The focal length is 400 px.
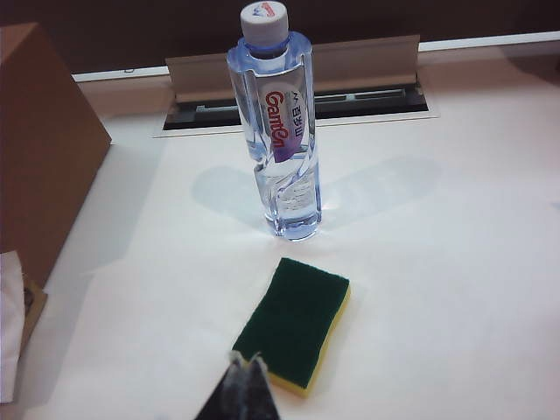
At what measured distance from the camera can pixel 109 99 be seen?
0.641 meters

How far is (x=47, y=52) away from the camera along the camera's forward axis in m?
0.440

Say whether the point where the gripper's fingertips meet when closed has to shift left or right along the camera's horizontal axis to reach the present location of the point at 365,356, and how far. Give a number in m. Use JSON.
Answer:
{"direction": "right", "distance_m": 0.078}

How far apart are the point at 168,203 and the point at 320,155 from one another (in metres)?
0.198

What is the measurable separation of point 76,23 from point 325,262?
0.506 metres

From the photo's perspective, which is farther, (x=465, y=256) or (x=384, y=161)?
(x=384, y=161)

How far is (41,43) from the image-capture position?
43.1cm

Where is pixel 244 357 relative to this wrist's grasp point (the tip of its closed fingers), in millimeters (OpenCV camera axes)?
(-24, 85, 233)

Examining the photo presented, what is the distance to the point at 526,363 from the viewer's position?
1.070 feet

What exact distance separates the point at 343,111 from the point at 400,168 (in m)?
0.131

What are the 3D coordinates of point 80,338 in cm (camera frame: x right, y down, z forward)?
(-19.7, 12.5, 38.5)

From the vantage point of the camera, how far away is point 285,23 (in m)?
0.265

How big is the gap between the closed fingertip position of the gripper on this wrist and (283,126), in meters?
0.231

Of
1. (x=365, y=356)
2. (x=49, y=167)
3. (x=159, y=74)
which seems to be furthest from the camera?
(x=159, y=74)

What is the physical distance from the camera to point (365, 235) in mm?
422

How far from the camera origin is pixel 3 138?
1.240 feet

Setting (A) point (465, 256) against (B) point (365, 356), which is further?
(A) point (465, 256)

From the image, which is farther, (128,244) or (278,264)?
(128,244)

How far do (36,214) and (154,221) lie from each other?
0.386 ft

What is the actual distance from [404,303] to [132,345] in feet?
0.844

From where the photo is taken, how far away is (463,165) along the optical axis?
468mm

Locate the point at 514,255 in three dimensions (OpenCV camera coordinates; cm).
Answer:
(22.3, 4.5, 38.9)

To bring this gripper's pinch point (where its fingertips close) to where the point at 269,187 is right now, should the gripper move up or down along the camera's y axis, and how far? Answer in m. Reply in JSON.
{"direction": "up", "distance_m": 0.057}

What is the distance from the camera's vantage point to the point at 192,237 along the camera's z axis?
0.446 metres

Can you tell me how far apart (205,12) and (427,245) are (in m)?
0.434

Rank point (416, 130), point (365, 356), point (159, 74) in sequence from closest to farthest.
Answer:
1. point (365, 356)
2. point (416, 130)
3. point (159, 74)

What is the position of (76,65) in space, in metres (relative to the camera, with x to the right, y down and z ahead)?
(-0.334, -0.230, 0.640)
